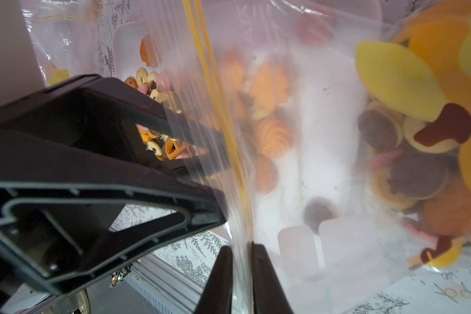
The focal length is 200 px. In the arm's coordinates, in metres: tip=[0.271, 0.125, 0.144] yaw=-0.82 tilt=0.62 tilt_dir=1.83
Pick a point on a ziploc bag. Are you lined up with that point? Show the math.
Ziploc bag: pixel (444, 125)
Going straight down, the gripper lands at: (312, 175)
Error right in the image ≈ 0.077 m
Error up in the image ≈ 0.057 m
Image right, in the arm's axes = (cos(yaw), sin(yaw)) = (cos(-0.82), sin(-0.82)) = (0.682, -0.731)
Image up, in the arm's axes = (-sin(yaw), cos(yaw)) = (0.731, 0.682)
Move = error right × image right + error up × image up = 0.077 × (0.682, -0.731) + 0.057 × (0.731, 0.682) = (0.094, -0.017) m
New position = tip + move = (0.271, 0.125) + (0.094, -0.017) = (0.365, 0.108) m
Distance to move = √(0.094² + (-0.017)²) = 0.096 m
Lined up (within 0.02 m)? 0.096 ≥ 0.02, so no
